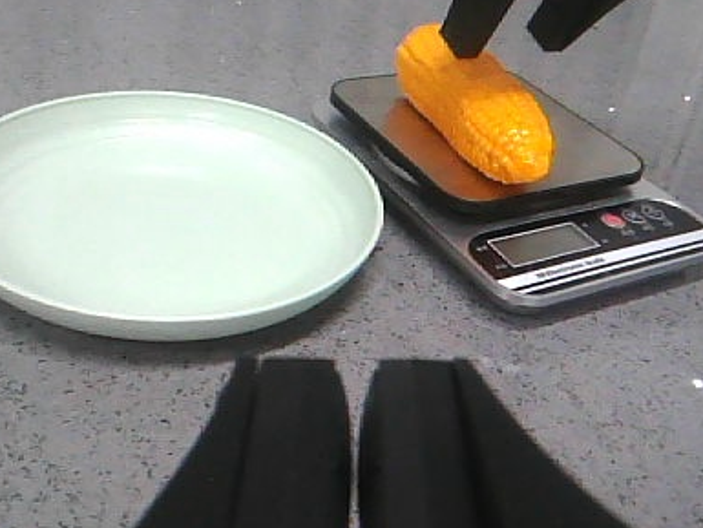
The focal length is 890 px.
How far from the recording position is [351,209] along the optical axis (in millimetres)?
431

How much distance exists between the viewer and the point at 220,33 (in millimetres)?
651

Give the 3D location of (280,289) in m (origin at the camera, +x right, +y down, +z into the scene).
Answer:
(-0.031, 0.011, 0.389)

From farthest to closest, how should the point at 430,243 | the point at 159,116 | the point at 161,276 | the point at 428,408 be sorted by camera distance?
the point at 159,116
the point at 430,243
the point at 161,276
the point at 428,408

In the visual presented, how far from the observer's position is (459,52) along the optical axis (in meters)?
0.454

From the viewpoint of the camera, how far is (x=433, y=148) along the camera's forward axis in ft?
1.502

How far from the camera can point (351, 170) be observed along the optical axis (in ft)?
1.468

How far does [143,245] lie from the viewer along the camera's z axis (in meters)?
0.405

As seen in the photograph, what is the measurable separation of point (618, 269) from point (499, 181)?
0.070 meters

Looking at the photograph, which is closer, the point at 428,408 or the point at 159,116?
the point at 428,408

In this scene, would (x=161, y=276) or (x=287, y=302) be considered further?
(x=161, y=276)

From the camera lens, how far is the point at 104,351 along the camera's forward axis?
351 millimetres

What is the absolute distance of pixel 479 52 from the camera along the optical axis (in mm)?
455

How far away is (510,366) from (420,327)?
0.041m

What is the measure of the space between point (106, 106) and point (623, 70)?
0.419 m

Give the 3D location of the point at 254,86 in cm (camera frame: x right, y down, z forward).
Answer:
(-6.4, -11.6, 58.2)

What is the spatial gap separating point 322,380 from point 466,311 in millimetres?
301

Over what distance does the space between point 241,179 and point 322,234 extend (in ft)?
0.213

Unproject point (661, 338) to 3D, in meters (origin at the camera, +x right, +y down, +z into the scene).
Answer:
(0.141, 0.034, 0.408)

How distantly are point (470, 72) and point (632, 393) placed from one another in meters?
0.180

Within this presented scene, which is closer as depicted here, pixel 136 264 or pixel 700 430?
pixel 700 430

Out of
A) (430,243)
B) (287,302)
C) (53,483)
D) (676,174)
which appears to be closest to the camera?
(53,483)

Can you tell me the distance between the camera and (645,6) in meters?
0.858
